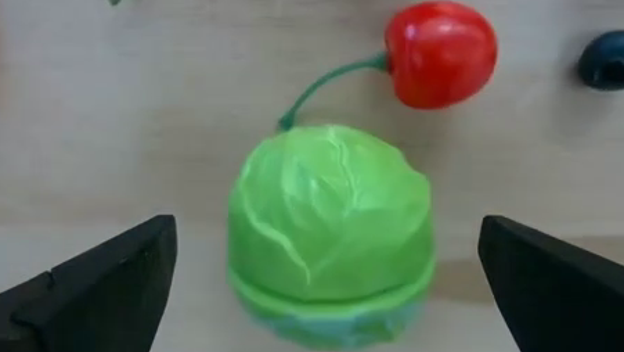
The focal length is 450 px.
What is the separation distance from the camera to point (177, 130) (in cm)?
12.4

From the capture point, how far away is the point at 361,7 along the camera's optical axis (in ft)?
0.377

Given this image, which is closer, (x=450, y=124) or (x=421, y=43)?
(x=421, y=43)

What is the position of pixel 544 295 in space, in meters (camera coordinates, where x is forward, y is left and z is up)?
(0.086, -0.044, -0.023)

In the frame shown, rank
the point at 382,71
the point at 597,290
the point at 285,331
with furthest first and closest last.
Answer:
1. the point at 382,71
2. the point at 285,331
3. the point at 597,290

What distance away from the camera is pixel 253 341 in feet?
0.476

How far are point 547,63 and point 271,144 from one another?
0.078 m

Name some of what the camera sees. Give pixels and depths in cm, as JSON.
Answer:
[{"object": "cherry", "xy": [442, 53], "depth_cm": 9.9}, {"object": "green cabbage-like ball", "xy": [328, 230], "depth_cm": 9.1}]

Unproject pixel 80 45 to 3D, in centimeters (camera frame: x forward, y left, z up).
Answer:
(11.7, 6.2, 3.5)

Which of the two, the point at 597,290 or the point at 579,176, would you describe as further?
the point at 579,176

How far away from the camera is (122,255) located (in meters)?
0.080

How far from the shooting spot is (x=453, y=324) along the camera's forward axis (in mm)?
143

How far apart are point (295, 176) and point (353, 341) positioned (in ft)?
0.124

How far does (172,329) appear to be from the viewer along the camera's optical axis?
14.4cm

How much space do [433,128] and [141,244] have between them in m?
0.081

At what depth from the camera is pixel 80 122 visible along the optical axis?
0.123m

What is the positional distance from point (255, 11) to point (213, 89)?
0.077 ft

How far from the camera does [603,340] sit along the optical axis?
73 millimetres
